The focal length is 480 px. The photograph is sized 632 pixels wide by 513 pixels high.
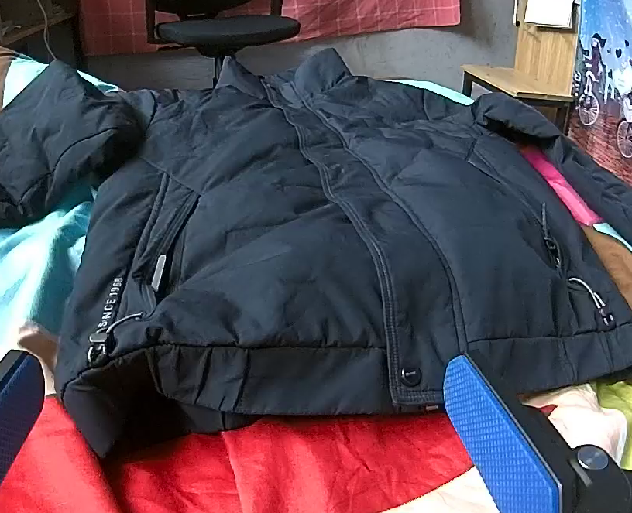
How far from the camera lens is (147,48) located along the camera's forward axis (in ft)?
5.647

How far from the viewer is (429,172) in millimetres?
351

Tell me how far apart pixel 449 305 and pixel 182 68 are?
1.955 m

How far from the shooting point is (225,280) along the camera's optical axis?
0.219m

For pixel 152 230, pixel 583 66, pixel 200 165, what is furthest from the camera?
pixel 583 66

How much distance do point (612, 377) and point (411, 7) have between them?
7.033 feet

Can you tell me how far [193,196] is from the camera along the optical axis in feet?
1.033

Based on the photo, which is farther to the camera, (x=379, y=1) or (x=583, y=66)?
(x=379, y=1)

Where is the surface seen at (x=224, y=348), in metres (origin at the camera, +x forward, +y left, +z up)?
(0.190, 0.036, -0.038)

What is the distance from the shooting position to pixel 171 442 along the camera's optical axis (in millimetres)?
207

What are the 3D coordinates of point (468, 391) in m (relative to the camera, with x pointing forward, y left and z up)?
(0.106, -0.037, -0.032)

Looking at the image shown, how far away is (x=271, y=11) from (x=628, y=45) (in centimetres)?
130.9

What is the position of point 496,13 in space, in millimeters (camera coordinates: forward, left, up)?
(2075, -969, 1197)

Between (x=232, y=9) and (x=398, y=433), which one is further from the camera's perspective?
(x=232, y=9)

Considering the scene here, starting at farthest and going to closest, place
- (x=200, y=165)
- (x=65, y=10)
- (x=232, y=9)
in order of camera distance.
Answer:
(x=232, y=9) → (x=65, y=10) → (x=200, y=165)

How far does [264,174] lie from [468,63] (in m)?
2.213

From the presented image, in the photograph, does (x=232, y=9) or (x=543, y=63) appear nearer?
(x=543, y=63)

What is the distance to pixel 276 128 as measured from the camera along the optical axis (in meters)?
0.432

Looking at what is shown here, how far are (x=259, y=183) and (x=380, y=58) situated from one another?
2000mm

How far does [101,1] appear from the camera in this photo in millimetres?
1569

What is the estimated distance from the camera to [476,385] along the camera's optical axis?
102mm

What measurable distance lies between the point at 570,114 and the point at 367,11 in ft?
3.740

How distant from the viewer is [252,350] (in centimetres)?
19.4
